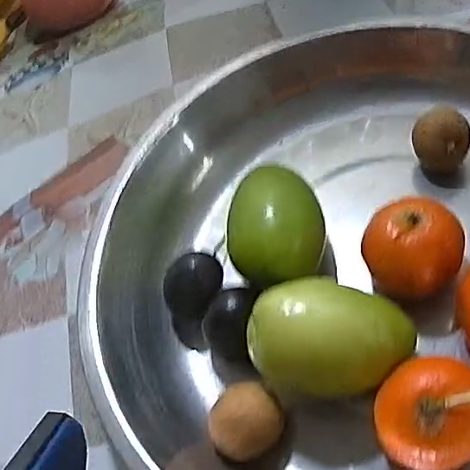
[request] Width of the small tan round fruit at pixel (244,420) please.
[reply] Best guess: 1.0in.
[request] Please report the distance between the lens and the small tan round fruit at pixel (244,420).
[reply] It's roughly 6.5in from the lens.
